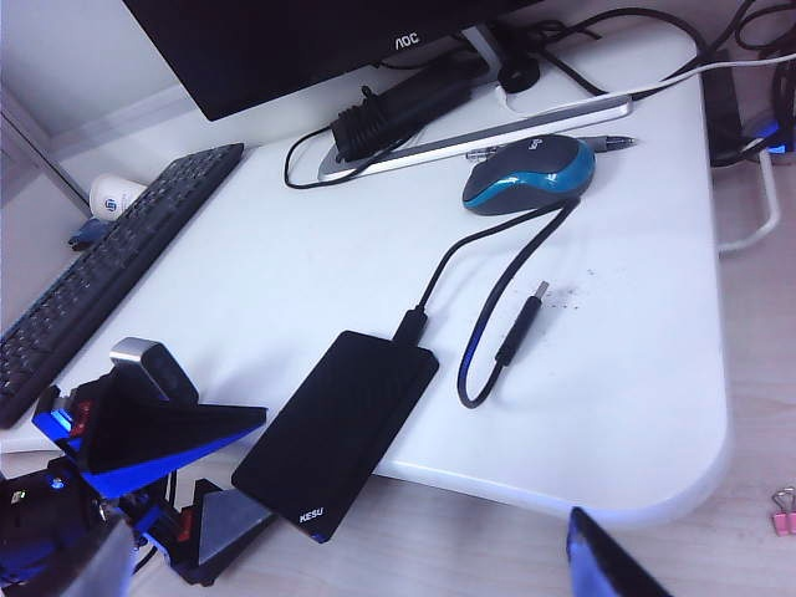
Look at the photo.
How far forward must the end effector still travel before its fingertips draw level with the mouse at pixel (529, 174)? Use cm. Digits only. 30.9
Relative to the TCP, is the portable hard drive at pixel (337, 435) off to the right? No
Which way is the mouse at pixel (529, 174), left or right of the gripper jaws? right
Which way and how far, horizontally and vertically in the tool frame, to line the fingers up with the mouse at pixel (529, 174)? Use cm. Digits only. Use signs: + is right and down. (8.6, 4.8)
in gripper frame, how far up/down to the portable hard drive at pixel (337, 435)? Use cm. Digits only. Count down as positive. 15.0
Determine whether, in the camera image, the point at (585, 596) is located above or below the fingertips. Below
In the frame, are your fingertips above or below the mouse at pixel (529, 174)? Below
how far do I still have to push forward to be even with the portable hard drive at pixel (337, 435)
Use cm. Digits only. 16.6
